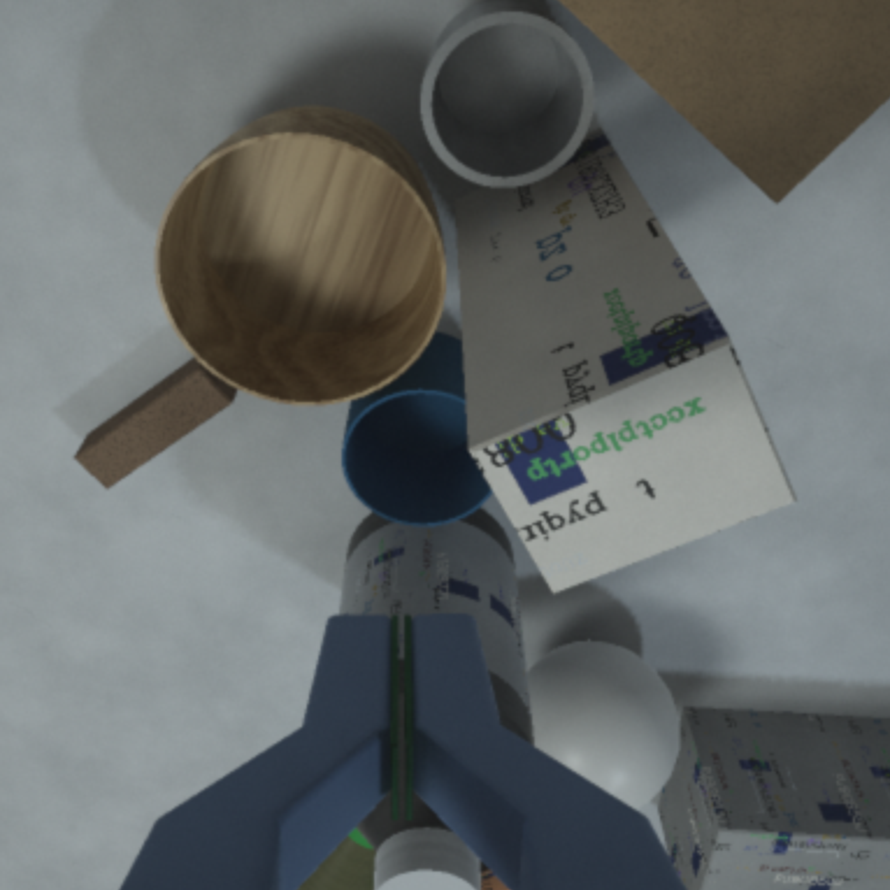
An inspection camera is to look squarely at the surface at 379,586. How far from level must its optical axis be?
roughly 0 degrees
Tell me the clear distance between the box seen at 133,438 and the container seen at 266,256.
roughly 2 cm
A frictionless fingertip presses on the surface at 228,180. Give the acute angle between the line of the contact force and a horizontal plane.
roughly 90 degrees
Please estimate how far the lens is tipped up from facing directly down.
roughly 32 degrees
